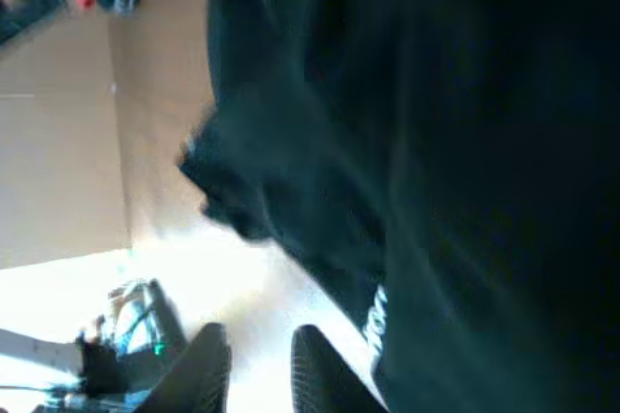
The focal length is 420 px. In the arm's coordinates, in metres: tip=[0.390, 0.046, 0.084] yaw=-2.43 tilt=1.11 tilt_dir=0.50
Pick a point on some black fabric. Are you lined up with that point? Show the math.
Black fabric: pixel (434, 140)
Going straight down, the gripper lands at: (434, 292)
Gap right in the image ≈ 0.000 m
Gap up in the image ≈ 0.043 m
Image right, in the arm's axes = (cos(yaw), sin(yaw)) = (cos(-2.43), sin(-2.43)) = (-0.757, -0.653)
Image up, in the arm's axes = (-sin(yaw), cos(yaw)) = (0.653, -0.757)
Move = gap right × image right + gap up × image up = 0.000 × (-0.757, -0.653) + 0.043 × (0.653, -0.757) = (0.028, -0.033) m
New position = tip + move = (0.390, 0.046) + (0.028, -0.033) = (0.418, 0.013) m
Distance to move = √(0.028² + (-0.033)²) = 0.043 m
Lined up (within 0.02 m)? 0.043 ≥ 0.02, so no
